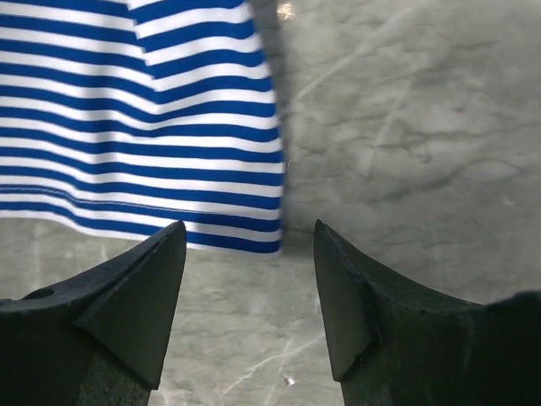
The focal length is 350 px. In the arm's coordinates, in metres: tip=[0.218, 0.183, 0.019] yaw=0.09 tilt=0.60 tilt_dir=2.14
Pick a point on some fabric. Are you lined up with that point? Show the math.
Fabric: pixel (123, 120)
Going straight down, the gripper lands at: (255, 223)
Error right in the picture ~ -0.061 m
Error up in the picture ~ 0.044 m
Picture right, in the arm's axes = (cos(yaw), sin(yaw)) = (cos(0.09), sin(0.09)) = (0.996, 0.090)
Picture up, in the arm's axes = (-sin(yaw), cos(yaw)) = (-0.090, 0.996)
Move = error right * picture right + error up * picture up = -0.061 * (0.996, 0.090) + 0.044 * (-0.090, 0.996) = (-0.065, 0.038) m
Goal = tip + move = (0.218, 0.183) + (-0.065, 0.038) = (0.153, 0.221) m
Length of the move = sqrt((-0.065)**2 + 0.038**2) = 0.075 m
Lined up (within 0.02 m)? 0.075 >= 0.02, so no
